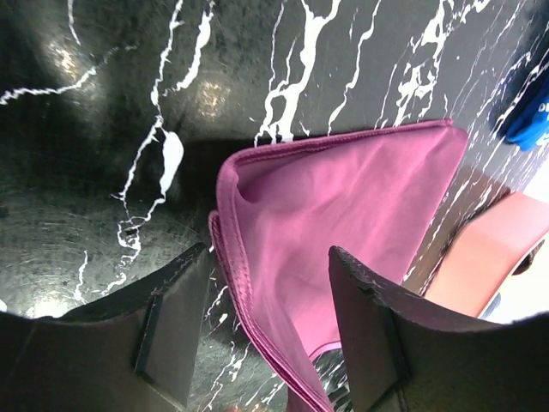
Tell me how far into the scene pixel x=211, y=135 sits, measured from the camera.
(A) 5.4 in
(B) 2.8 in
(A) 5.4 in
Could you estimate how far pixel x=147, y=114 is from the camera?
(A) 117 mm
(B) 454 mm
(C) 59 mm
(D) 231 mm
(A) 117 mm
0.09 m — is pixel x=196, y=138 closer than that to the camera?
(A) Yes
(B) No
(B) No
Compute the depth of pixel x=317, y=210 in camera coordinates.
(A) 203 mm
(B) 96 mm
(A) 203 mm
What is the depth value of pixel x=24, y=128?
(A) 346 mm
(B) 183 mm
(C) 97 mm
(C) 97 mm
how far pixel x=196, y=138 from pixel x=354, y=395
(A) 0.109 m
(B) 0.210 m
(A) 0.109 m
